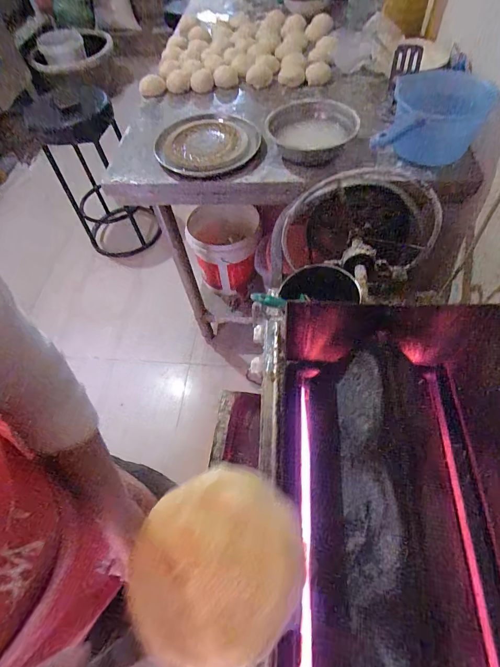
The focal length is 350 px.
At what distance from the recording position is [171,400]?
1356 mm

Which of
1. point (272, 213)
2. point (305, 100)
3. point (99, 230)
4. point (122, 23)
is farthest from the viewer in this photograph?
point (122, 23)

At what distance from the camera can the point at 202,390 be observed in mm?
1366

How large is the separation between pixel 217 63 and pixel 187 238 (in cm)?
47.5

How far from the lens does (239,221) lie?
48.75 inches

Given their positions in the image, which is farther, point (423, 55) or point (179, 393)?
point (179, 393)

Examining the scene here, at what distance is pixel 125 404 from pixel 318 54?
1.26 meters

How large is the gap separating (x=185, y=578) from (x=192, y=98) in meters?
1.03

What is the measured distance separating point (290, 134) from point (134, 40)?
6.419 ft

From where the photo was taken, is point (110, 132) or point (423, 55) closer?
point (423, 55)

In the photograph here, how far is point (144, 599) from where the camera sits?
27.6 cm

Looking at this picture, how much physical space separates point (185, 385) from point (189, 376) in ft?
0.13

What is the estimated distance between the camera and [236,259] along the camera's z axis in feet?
3.70

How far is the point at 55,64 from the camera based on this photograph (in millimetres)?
1824

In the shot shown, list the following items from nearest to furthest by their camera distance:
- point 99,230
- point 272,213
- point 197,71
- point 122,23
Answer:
point 197,71, point 272,213, point 99,230, point 122,23

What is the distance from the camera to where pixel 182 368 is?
1.41 meters

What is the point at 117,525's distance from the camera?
0.45 metres

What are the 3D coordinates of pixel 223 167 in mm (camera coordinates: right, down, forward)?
(-56, -351, 732)

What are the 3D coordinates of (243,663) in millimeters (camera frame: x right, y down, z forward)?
(-4, 241, 252)

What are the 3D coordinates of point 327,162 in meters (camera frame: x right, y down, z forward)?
(0.160, -0.355, 0.716)

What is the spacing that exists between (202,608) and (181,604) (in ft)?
0.06

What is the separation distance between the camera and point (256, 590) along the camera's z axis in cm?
25.7
